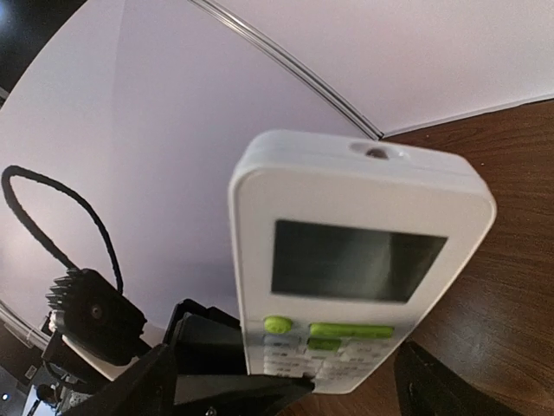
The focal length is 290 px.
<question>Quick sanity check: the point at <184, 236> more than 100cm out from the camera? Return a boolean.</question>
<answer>false</answer>
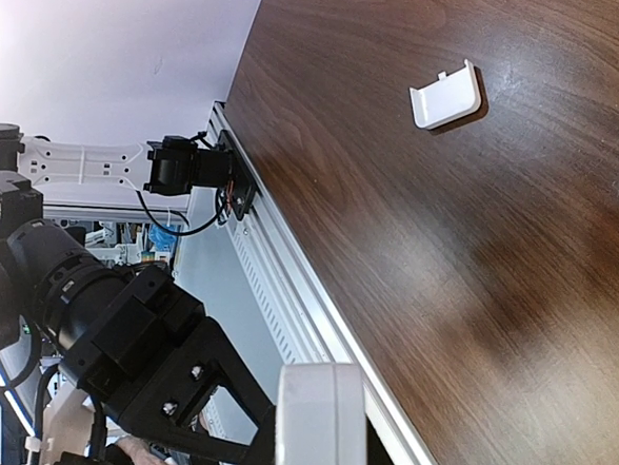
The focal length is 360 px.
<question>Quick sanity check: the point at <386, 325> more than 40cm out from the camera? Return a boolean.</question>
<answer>false</answer>
